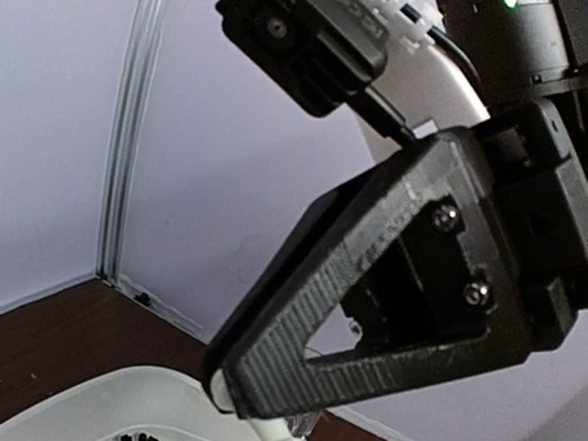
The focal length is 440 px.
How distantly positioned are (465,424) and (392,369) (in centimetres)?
51.2

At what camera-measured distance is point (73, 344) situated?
48.7 cm

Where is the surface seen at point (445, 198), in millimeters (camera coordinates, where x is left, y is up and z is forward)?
(-37, 6, 103)

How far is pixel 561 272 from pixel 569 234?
0.012 metres

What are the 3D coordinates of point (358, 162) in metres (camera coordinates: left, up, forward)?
(-0.076, 0.069, 0.519)

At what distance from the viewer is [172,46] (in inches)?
23.94

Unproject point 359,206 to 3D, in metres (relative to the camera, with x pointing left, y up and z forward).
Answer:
(-0.015, 0.003, 0.103)

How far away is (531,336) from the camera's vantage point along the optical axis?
107mm

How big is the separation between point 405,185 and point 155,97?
0.610 metres

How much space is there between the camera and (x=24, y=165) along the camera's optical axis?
1.659 feet

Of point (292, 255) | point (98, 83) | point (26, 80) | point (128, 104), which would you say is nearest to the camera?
point (292, 255)

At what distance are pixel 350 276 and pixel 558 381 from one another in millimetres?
505

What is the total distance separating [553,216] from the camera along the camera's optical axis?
0.331ft

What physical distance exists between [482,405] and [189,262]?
1.510ft

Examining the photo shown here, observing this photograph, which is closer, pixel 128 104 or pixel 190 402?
pixel 190 402

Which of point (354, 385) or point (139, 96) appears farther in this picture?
point (139, 96)

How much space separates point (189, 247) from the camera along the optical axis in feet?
2.107

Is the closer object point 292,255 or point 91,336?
point 292,255

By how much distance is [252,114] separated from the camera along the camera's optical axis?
0.569m

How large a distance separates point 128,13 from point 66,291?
0.423 meters

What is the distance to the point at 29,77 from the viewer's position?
1.540ft

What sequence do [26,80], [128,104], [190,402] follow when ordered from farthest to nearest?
[128,104], [26,80], [190,402]

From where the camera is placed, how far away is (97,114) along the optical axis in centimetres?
59.8
